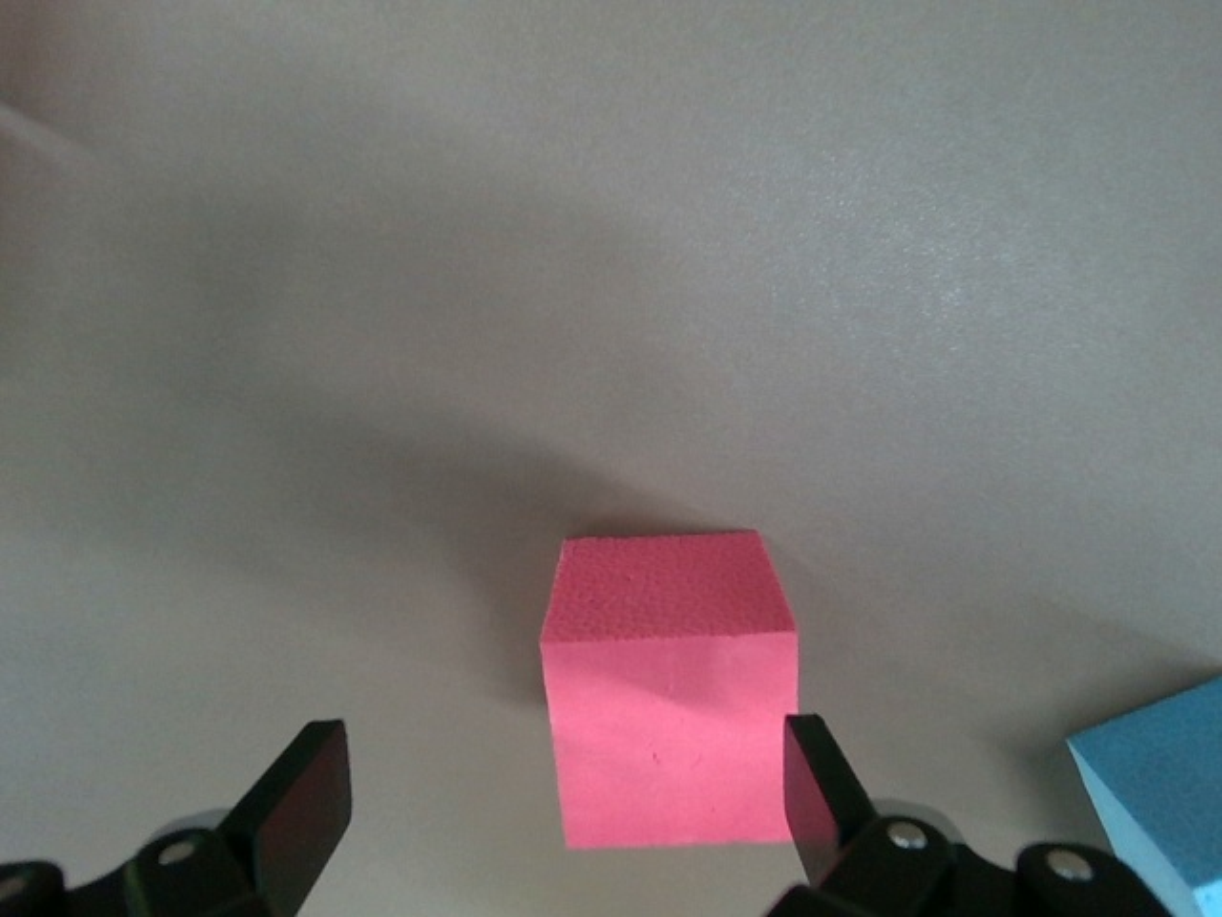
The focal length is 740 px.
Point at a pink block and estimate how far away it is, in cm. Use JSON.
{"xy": [669, 648], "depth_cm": 17.1}
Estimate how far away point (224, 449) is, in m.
0.217
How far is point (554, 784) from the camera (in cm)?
25.2
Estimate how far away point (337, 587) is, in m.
0.230
